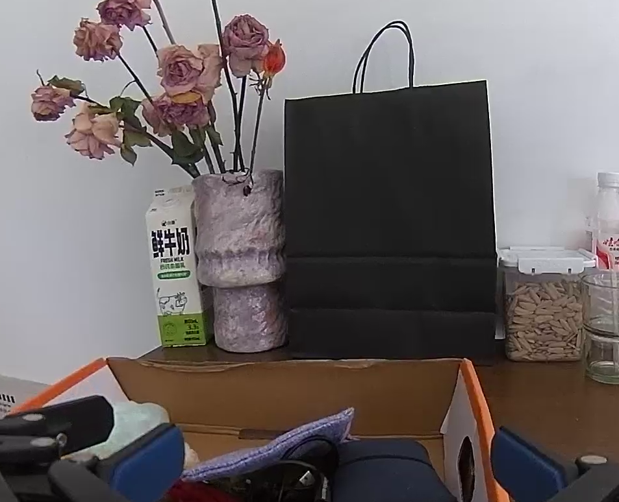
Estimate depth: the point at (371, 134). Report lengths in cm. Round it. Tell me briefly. From where the picture was taken, the point at (371, 134) is about 56 centimetres away.
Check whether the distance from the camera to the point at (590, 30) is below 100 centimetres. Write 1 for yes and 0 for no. 1
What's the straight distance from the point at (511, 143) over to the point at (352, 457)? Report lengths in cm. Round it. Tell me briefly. Taking depth into account, the point at (511, 143) and the point at (352, 457) are 49 centimetres apart.
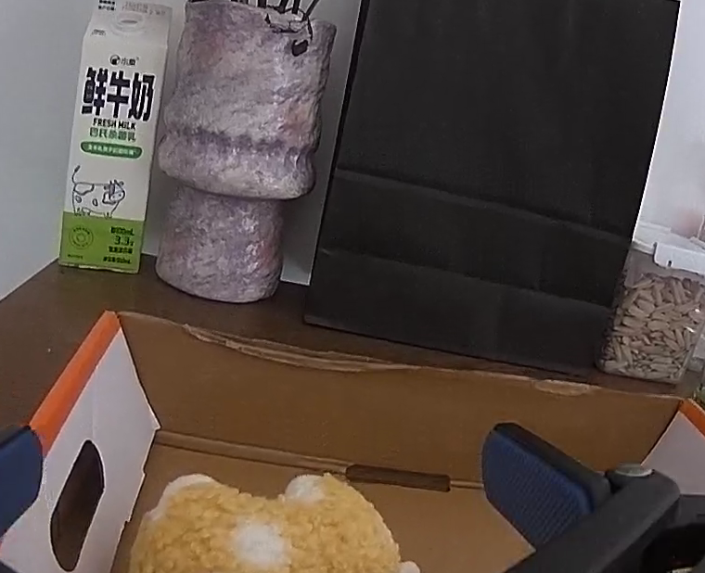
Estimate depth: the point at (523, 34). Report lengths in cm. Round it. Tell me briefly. From where the picture was taken, the point at (523, 34) is about 51 centimetres away.
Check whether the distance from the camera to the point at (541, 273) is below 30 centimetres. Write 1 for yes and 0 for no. 0
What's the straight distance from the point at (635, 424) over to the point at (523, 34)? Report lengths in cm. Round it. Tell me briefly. Taking depth into account, the point at (635, 424) and the point at (523, 34) are 31 centimetres apart.
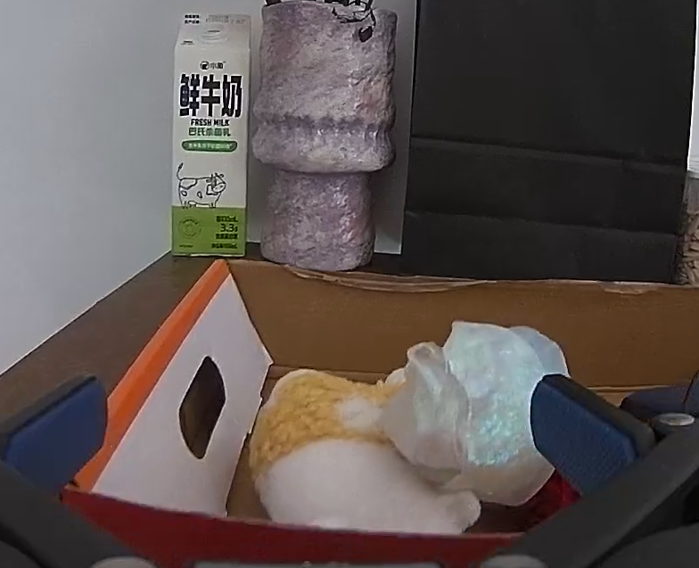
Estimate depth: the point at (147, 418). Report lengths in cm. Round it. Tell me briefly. From where the picture was taken, the point at (147, 418) is about 22 centimetres away.
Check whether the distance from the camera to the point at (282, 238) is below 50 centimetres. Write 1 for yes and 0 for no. 0
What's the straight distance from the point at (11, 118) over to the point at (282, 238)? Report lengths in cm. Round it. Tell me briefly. Taking depth into account, the point at (11, 118) and the point at (282, 238) are 40 centimetres apart.
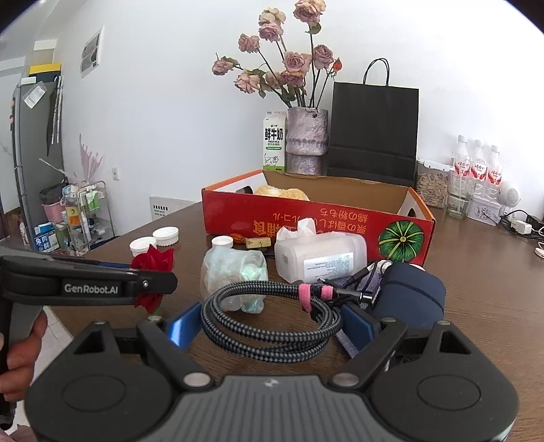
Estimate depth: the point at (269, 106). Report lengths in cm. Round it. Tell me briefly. From where the picture was taken, the point at (269, 106) is about 82 centimetres away.
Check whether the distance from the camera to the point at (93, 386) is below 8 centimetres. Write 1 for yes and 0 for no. 1
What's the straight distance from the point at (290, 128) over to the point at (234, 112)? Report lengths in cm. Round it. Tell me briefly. Taking depth into account, the point at (290, 128) and the point at (234, 112) are 32 centimetres apart.
